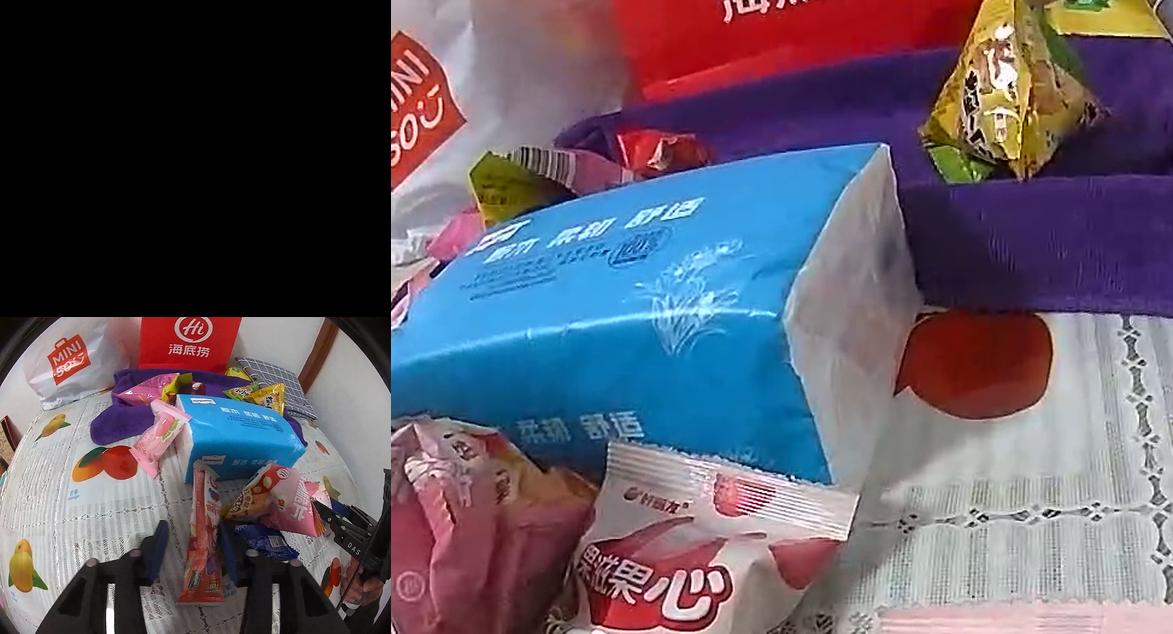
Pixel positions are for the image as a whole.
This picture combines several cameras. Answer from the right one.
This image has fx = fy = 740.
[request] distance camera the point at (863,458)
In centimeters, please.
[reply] approx. 17.6 centimeters
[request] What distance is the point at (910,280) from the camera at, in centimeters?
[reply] approx. 22.1 centimeters
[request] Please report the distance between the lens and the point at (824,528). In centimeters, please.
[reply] approx. 14.7 centimeters
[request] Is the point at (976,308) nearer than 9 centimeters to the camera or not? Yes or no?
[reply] no
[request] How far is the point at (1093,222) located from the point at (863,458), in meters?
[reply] approx. 0.094 meters
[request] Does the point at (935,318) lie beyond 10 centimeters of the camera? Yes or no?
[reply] yes
